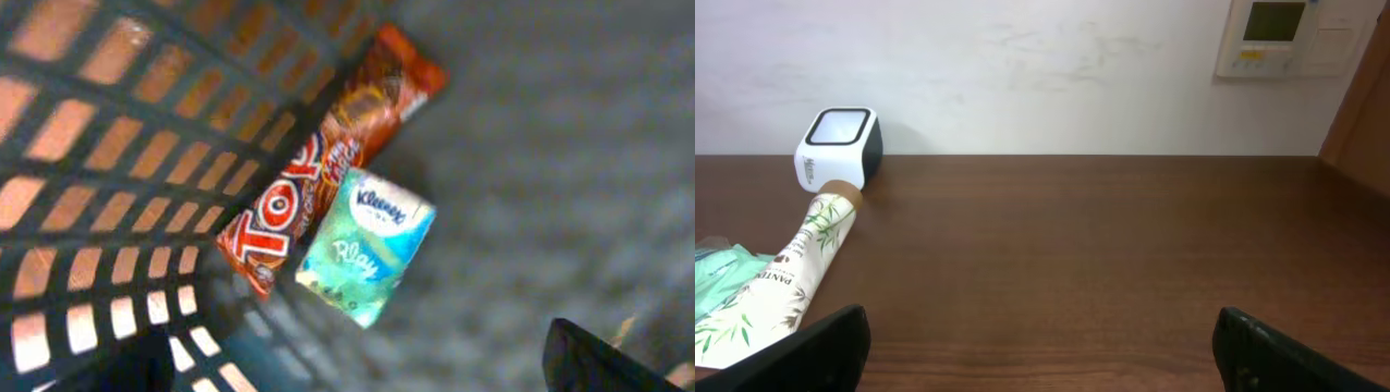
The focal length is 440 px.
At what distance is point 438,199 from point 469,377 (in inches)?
4.00

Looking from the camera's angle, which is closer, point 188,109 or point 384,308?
point 188,109

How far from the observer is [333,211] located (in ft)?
0.802

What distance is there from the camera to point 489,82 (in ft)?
0.814

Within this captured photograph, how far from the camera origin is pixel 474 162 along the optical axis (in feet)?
0.819

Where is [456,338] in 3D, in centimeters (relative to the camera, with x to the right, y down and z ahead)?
(6.2, 8.1, 24.9)

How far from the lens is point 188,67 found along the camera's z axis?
186 mm

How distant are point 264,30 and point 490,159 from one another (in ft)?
0.454

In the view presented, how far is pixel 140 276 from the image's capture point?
0.807 ft

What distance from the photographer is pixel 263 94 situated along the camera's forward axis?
0.754 ft

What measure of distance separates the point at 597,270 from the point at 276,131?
19.2cm

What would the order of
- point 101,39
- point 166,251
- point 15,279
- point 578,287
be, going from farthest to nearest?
point 166,251
point 578,287
point 15,279
point 101,39

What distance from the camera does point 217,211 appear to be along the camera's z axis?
0.275 metres

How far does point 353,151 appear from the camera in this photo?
259 millimetres

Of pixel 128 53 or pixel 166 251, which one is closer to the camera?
pixel 128 53

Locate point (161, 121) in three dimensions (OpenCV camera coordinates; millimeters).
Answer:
(-81, -33, 195)

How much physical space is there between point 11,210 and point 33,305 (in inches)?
1.95

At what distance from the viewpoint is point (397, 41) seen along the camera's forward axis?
254mm

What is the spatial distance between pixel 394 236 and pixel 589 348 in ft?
0.514

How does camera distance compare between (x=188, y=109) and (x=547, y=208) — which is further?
(x=547, y=208)

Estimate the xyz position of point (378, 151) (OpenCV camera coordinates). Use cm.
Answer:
(1.9, -2.7, 26.5)

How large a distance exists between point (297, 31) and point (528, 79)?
0.129 meters

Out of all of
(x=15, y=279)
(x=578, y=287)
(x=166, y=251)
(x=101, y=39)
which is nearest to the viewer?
(x=101, y=39)
